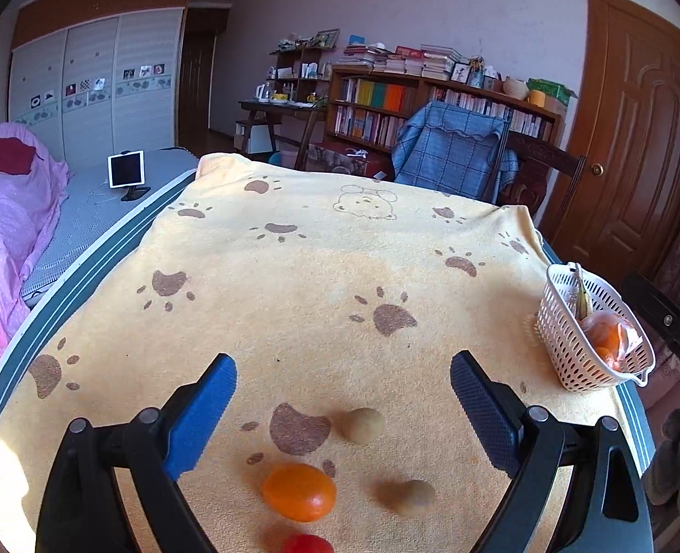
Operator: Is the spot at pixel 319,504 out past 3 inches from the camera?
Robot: Yes.
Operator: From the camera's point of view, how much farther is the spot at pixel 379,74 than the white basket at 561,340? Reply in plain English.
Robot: Depth difference is 51.6 inches.
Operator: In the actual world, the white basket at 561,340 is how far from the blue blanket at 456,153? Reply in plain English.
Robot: ~49.7 inches
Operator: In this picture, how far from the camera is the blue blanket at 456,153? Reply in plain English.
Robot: 48.6 inches from the camera.
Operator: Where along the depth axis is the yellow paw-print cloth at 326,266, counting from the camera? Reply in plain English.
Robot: I'd say 12.5 inches.
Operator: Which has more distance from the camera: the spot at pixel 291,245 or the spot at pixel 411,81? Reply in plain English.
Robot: The spot at pixel 411,81 is further.
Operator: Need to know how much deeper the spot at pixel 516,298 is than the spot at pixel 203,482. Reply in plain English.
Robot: Just about 7.5 inches.
